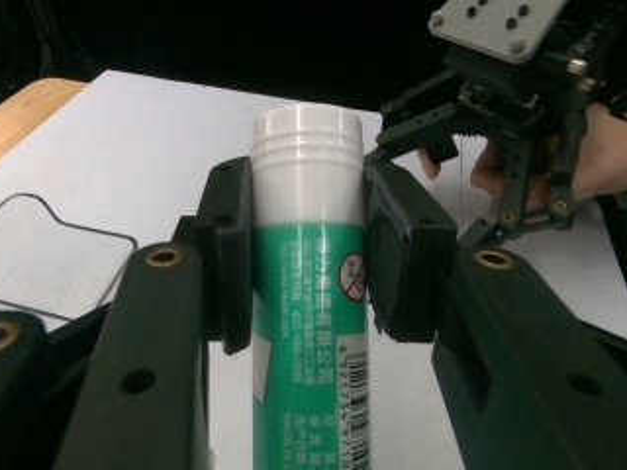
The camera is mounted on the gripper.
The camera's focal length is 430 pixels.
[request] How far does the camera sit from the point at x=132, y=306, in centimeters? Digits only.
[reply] 6.1
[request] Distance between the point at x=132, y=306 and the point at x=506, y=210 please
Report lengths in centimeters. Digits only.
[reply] 21.0
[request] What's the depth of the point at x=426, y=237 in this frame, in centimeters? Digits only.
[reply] 7.6
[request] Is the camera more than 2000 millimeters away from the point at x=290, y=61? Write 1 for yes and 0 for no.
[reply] 0
